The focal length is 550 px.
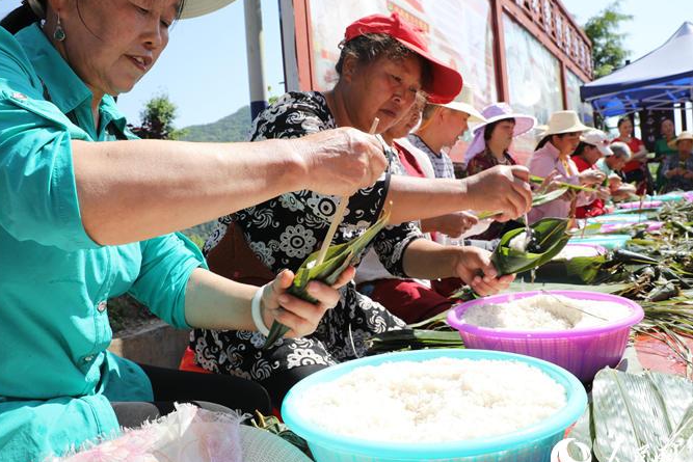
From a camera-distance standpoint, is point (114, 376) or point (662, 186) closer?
point (114, 376)

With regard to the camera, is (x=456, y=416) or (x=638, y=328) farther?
(x=638, y=328)

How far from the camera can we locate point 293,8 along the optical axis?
361 cm

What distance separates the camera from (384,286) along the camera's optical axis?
2505 millimetres

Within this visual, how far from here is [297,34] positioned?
365 cm

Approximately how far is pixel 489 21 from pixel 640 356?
8.24m

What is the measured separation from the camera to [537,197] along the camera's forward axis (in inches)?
86.2

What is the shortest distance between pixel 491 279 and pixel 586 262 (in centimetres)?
62

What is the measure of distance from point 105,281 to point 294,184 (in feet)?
1.62

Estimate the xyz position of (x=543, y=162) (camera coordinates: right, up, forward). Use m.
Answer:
(1.97, 0.69, 5.51)

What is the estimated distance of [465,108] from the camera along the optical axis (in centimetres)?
386

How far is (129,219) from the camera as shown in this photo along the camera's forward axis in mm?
803

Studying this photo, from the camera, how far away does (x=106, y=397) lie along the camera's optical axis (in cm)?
121

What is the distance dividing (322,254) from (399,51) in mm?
1222

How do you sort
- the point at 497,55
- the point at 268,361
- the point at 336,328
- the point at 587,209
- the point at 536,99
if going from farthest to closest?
1. the point at 536,99
2. the point at 497,55
3. the point at 587,209
4. the point at 336,328
5. the point at 268,361

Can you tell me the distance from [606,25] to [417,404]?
116ft

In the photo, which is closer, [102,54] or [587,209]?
[102,54]

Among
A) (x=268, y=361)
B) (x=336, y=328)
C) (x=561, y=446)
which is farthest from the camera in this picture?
(x=336, y=328)

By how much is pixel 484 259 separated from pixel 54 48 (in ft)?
4.62

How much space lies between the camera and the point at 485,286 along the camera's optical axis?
182 centimetres

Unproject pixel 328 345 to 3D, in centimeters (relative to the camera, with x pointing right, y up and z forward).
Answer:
(-6, -39, 190)

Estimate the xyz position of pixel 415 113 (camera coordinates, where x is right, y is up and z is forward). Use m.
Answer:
(0.34, 0.58, 2.71)

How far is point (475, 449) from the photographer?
670 millimetres
